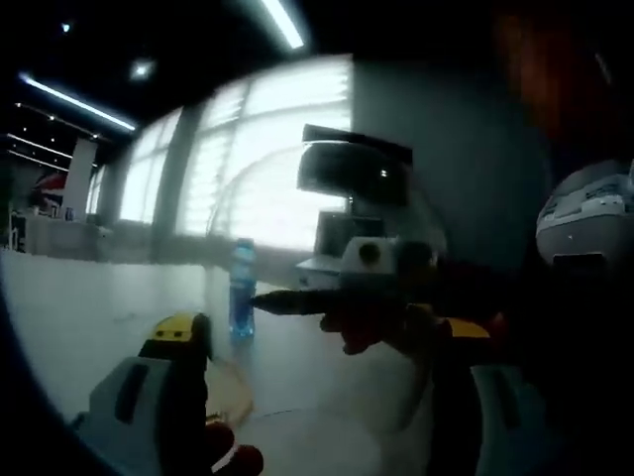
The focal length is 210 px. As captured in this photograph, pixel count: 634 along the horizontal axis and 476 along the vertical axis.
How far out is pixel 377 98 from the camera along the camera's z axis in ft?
4.18

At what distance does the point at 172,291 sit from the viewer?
579 millimetres

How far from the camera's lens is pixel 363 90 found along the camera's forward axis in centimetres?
132.7

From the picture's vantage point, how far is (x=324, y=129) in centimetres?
99.0

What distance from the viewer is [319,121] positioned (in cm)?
141.6

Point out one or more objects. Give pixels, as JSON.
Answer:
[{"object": "white table", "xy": [89, 317]}, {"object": "blue cap", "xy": [244, 243]}]
